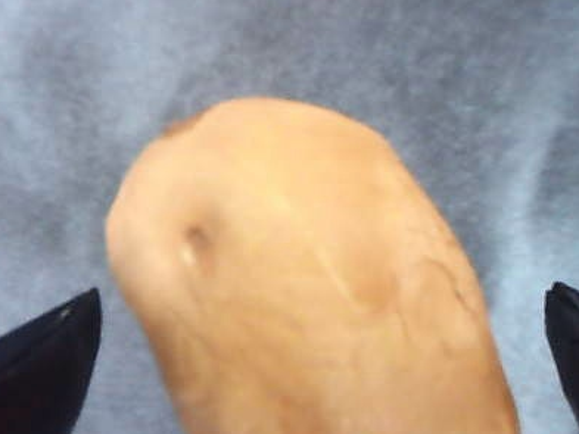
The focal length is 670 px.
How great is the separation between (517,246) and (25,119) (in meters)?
0.118

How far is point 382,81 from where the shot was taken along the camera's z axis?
15.2cm

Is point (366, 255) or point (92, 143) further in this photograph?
point (92, 143)

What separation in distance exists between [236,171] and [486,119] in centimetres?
7.4

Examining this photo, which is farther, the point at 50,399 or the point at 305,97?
the point at 305,97

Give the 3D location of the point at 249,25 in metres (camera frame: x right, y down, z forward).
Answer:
(-0.009, -0.042, 0.146)

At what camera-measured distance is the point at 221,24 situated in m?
0.145

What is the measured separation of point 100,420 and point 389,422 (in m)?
0.083

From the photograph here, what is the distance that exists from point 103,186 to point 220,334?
59 millimetres

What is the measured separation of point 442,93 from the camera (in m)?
0.154

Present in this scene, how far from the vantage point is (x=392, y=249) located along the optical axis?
4.19 inches

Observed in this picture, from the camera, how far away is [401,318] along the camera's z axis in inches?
4.15

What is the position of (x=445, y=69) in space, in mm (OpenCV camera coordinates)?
(36, -34, 153)

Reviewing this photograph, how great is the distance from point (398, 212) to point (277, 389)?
3.4cm

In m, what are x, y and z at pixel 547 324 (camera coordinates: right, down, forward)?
(0.051, 0.021, 0.133)

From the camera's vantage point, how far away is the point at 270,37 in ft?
0.483

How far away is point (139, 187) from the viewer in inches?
4.75

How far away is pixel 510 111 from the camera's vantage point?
0.514 feet

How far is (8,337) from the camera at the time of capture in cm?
11.1

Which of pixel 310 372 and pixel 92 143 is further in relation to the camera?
pixel 92 143

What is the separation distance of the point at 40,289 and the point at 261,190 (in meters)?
0.071
